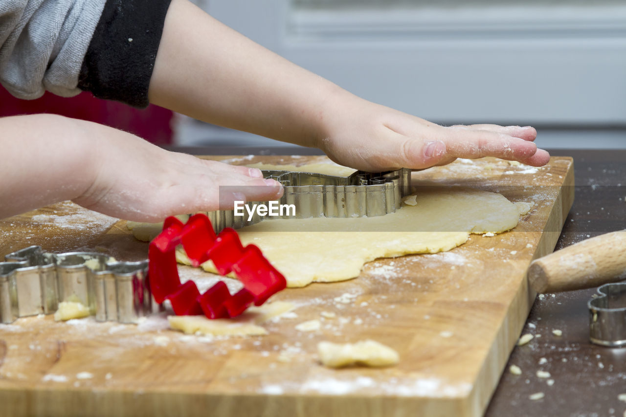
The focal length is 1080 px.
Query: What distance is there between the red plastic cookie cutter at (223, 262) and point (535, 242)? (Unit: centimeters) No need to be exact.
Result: Best guess: 19 cm.
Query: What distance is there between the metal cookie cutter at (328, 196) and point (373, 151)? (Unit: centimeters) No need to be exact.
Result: Best guess: 4 cm.
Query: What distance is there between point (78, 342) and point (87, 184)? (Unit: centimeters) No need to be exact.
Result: Best guess: 10 cm.
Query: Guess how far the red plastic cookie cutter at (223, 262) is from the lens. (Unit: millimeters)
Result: It's 517 mm away.
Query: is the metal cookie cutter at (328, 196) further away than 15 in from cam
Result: Yes.
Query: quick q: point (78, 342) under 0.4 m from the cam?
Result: No.
